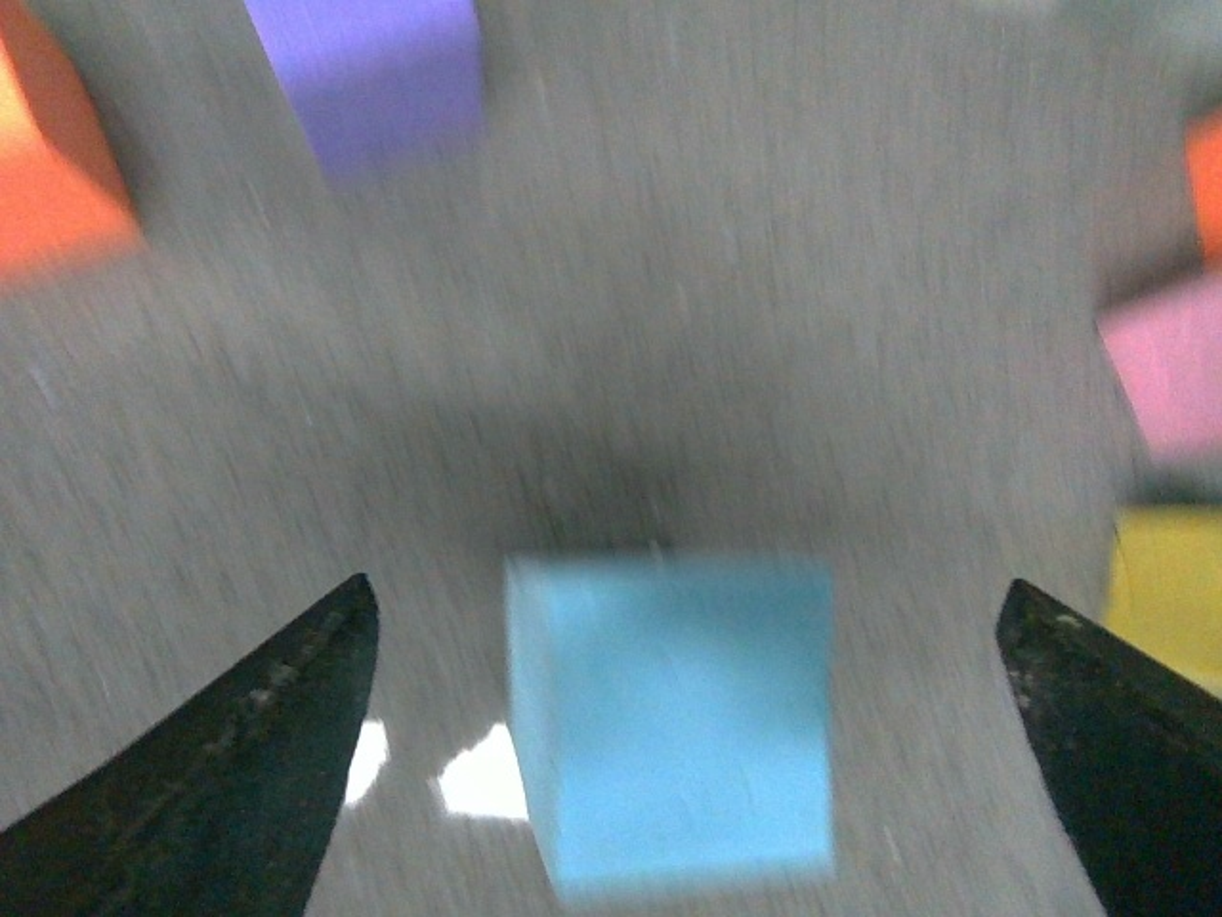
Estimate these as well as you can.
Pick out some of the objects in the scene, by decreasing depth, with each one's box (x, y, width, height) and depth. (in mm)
orange block: [1186, 111, 36, 153]; 342 mm
pink block: [1100, 273, 122, 185]; 305 mm
yellow block: [1104, 506, 118, 189]; 296 mm
purple block: [246, 0, 237, 178]; 222 mm
orange block: [0, 0, 139, 281]; 216 mm
light blue cube: [506, 556, 328, 346]; 143 mm

